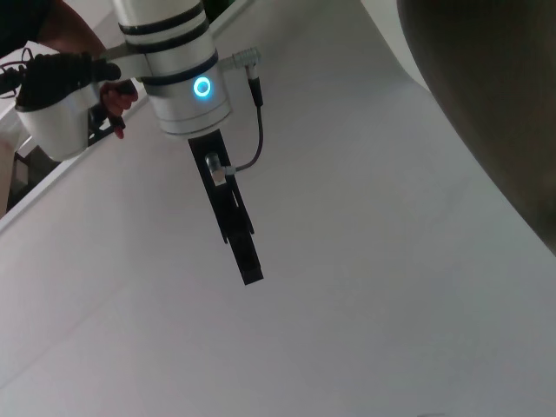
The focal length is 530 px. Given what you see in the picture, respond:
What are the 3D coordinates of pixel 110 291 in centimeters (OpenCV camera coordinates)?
(-19.7, 9.8, 64.8)

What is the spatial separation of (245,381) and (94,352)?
0.641ft

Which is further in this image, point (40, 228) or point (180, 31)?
point (40, 228)

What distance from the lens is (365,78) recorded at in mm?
633

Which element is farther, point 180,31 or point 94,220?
point 94,220

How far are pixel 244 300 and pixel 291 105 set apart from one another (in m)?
0.25

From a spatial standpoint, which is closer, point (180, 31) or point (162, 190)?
point (180, 31)

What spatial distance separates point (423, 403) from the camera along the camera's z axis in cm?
48.9

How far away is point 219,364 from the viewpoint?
1.852 ft

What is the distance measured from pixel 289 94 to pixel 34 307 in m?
0.42

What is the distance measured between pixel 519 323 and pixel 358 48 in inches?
14.32

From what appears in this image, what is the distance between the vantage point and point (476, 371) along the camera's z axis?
48.8 centimetres

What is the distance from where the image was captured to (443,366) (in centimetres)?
49.9

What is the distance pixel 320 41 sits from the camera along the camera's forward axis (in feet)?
2.22

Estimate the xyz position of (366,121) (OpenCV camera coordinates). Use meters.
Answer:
(0.108, -0.103, 0.611)

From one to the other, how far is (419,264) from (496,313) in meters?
0.08

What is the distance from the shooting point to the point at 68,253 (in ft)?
2.28

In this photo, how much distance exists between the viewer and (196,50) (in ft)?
1.15

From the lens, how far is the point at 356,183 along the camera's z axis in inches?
23.09

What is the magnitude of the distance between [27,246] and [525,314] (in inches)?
24.02

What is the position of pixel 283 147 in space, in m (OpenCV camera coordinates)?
(0.014, -0.077, 0.637)
